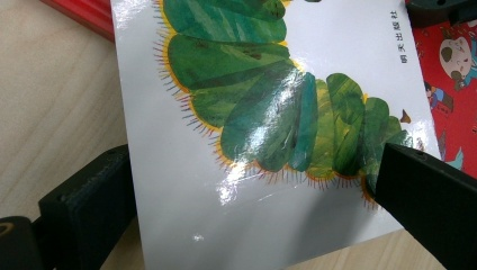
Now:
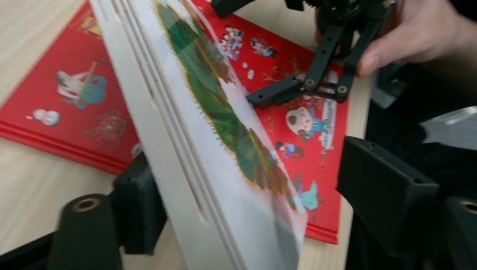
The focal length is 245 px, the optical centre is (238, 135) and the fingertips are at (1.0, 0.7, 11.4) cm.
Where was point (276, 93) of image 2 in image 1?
[465, 2]
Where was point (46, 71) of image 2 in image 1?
out of view
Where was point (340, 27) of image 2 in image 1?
out of view
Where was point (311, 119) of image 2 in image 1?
[470, 58]
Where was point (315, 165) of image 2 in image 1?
[466, 127]
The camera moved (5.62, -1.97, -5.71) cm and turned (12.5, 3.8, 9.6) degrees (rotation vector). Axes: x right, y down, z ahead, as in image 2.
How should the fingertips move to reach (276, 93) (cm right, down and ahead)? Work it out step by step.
Match in image 1: (465, 2)
Lens distortion: small
With the camera's turn undone = (465, 2) rotated by (-12.5, -3.8, -9.6) degrees = (400, 41)
Parallax in x = 400 - 276 = 124 px
Pixels from centre = 400 - 238 = 162 px
Depth = (focal length * move right - pixels from centre * move ahead) / parallax = (245 * 5.62 - 162 * (-5.71)) / 124 = (1376.9 - (-925.02)) / 124 = 2301.92 / 124 = 18.6 cm
Right of the camera = (x - centre x) * depth / focal length = (276 - 238) * 18.6 / 245 = 2.9 cm
Down from the camera = (y - centre y) * depth / focal length = (93 - 135) * 18.6 / 245 = -3.2 cm
Offset = (right, down, depth) - fingertips = (2.9, -3.2, 18.6) - (1.0, 0.7, 11.4) = (1.9, -3.9, 7.2) cm
If I closed now, would that point be between the fingertips? no
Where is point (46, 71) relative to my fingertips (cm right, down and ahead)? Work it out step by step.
Match in image 1: out of view, so can't triangulate
Estimated depth: about 16.2 cm
Right of the camera = (x - centre x) * depth / focal length = (46 - 238) * 16.2 / 245 = -12.7 cm
Down from the camera = (y - centre y) * depth / focal length = (71 - 135) * 16.2 / 245 = -4.2 cm
Offset = (right, down, depth) - fingertips = (-12.7, -4.2, 16.2) - (1.0, 0.7, 11.4) = (-13.7, -4.9, 4.8) cm
If I closed now, would that point be between the fingertips? no
